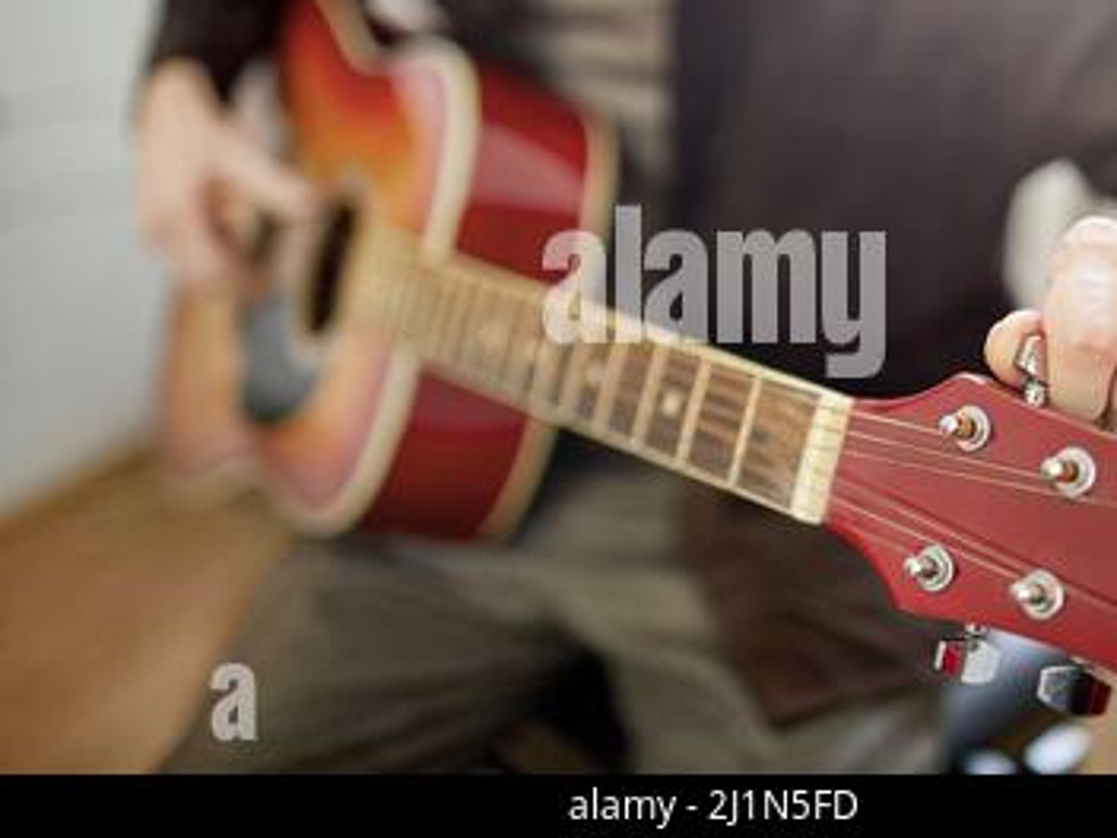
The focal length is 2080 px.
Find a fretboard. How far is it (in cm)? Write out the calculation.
Pixel: (604, 376)
Opposite edges: (356, 274), (832, 471)
Apparent size = sqrt((832 - 356)^2 + (471 - 274)^2) = 515 px
Actual size: about 22.6 cm
Distance = focal length * actual size / apparent size = 2080 * 22.6 / 515 = 91.3 cm
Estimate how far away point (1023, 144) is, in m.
1.014
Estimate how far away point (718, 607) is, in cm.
106.2
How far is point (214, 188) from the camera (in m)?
1.297
